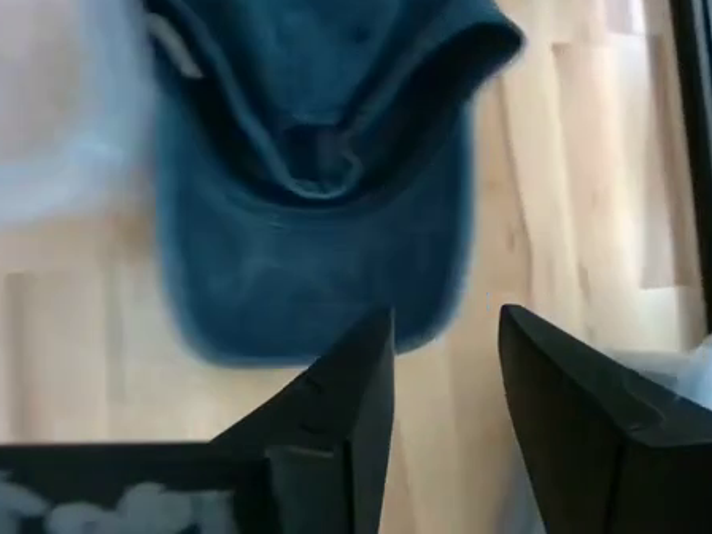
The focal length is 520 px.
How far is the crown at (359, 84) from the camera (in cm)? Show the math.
Actual size ≈ 14.8 cm
Endpoints: (174, 84), (480, 84)
Size in pixels = 480 − 174 = 306 px
Distance from the camera = focal length × actual size ÷ size in pixels = 520 × 14.8 ÷ 306 = 25.2 cm
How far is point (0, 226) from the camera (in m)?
0.247
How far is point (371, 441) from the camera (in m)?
0.071
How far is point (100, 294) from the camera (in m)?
0.257
